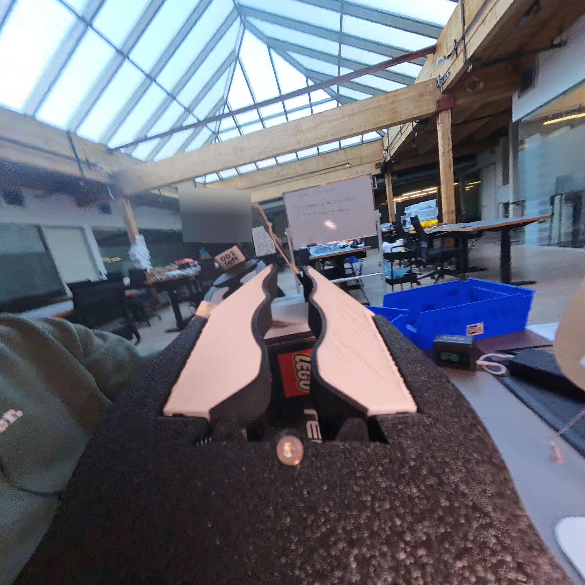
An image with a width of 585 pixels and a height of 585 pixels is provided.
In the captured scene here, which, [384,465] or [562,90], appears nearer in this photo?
[384,465]

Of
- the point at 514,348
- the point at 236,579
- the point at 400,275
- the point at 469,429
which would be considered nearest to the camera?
the point at 236,579

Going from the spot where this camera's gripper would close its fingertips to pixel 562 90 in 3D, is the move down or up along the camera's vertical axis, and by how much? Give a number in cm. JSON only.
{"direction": "up", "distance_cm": 305.6}

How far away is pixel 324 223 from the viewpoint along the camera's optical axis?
2560 mm

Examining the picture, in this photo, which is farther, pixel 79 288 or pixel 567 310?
pixel 79 288

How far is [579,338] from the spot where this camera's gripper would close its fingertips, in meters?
0.29

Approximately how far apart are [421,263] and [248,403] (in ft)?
13.77

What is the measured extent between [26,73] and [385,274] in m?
6.52

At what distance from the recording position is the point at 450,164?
15.545 feet

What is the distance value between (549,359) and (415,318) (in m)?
0.35

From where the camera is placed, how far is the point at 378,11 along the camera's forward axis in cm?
453.1

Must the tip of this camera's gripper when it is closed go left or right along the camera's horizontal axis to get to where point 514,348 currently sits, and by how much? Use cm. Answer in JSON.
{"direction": "right", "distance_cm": 48.7}

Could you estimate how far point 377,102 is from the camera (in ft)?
15.77

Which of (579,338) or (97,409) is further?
(97,409)

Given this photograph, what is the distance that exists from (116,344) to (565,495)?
67.9 centimetres

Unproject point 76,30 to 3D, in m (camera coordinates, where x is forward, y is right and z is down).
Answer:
(3.987, -3.516, -4.264)

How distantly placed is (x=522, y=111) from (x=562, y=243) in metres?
2.50

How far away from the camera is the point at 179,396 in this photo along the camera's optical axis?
6.6cm

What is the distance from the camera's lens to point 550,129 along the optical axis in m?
4.05

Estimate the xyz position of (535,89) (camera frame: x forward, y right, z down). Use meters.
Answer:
(4.167, 4.120, -3.443)

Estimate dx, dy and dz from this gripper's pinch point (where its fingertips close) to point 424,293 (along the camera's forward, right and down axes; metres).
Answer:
(0.623, 0.417, 0.017)

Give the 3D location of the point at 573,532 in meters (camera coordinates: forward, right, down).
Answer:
(0.235, 0.269, 0.230)

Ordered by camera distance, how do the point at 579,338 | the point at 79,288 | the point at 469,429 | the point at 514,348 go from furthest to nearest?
the point at 79,288 → the point at 514,348 → the point at 579,338 → the point at 469,429

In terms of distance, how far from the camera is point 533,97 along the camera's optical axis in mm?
4207

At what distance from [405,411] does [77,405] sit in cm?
48.1

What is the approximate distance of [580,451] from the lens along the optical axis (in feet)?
1.01

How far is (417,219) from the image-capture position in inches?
129.29
